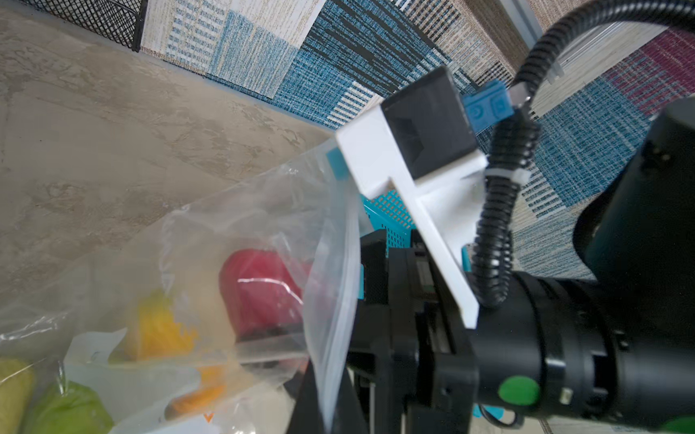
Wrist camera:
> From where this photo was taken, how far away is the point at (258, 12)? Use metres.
0.416 m.
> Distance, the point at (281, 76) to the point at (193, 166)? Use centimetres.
26.9 cm.
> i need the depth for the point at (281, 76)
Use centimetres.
51.9 cm.
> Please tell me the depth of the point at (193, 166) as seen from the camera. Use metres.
0.350 m.
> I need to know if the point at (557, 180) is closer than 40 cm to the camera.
No.
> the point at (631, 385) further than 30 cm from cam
No.
